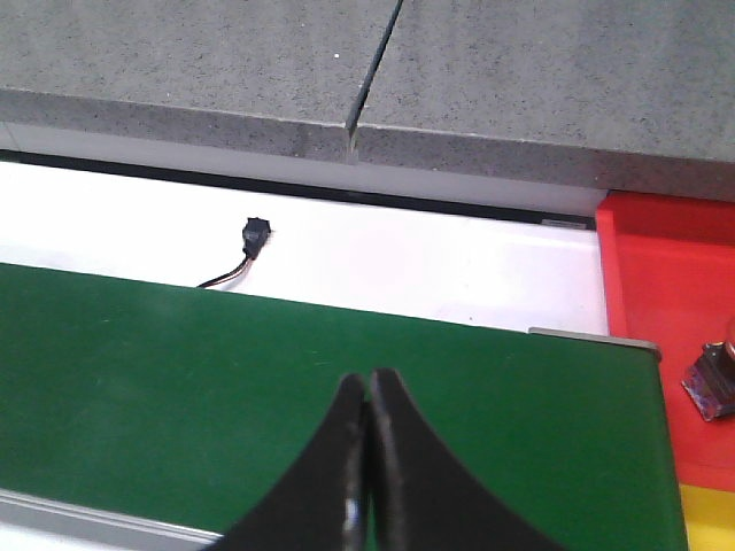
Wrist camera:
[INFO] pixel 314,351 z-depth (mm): 351
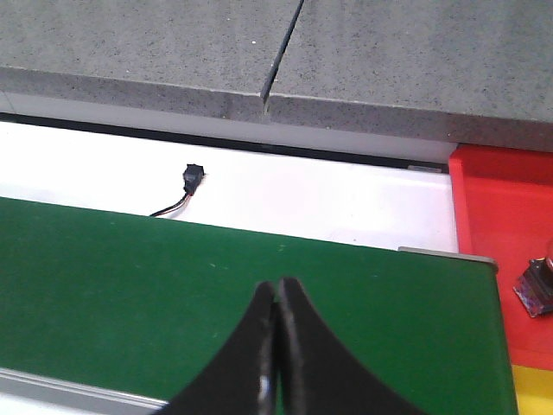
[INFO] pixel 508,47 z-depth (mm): 525
